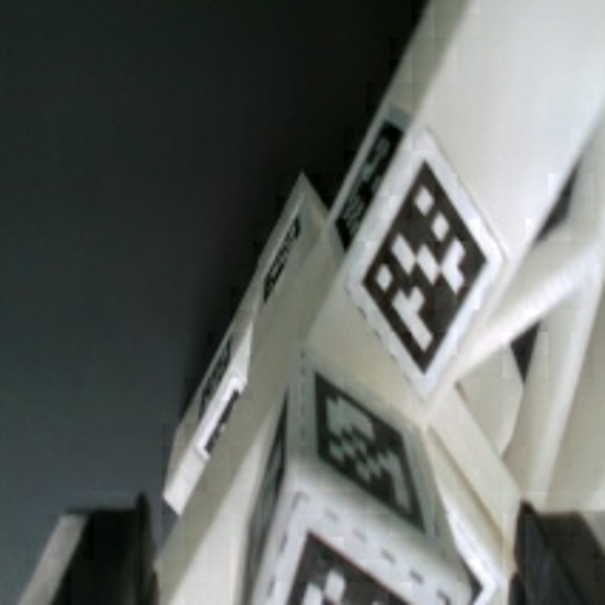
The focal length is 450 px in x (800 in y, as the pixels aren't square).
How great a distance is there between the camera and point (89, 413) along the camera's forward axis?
0.708 ft

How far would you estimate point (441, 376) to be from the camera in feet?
0.348

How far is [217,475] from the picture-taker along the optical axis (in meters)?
0.122

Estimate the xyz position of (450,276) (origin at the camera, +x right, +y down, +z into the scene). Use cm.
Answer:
(3.3, -0.3, 10.2)

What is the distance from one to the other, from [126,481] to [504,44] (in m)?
0.200

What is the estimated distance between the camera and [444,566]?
73mm

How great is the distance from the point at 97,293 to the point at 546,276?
0.591 ft

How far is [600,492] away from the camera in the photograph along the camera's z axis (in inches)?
4.68

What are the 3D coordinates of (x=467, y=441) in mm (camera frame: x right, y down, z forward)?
(44, 21, 120)

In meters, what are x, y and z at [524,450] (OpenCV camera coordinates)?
(0.063, 0.024, 0.129)

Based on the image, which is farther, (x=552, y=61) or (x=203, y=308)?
(x=203, y=308)

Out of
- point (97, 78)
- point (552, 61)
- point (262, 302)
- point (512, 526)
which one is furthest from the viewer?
point (97, 78)

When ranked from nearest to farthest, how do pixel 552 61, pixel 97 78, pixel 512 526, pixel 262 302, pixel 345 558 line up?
1. pixel 345 558
2. pixel 552 61
3. pixel 512 526
4. pixel 262 302
5. pixel 97 78

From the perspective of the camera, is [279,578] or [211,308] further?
[211,308]

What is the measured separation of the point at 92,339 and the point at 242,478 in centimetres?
13.2

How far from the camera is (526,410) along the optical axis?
0.130 metres

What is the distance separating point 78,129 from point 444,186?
161 millimetres

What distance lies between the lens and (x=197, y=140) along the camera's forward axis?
0.195m

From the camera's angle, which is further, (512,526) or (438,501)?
(512,526)

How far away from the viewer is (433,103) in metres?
0.095

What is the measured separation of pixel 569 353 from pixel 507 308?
0.020m

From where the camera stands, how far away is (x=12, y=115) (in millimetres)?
190

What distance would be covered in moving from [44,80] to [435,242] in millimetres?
170
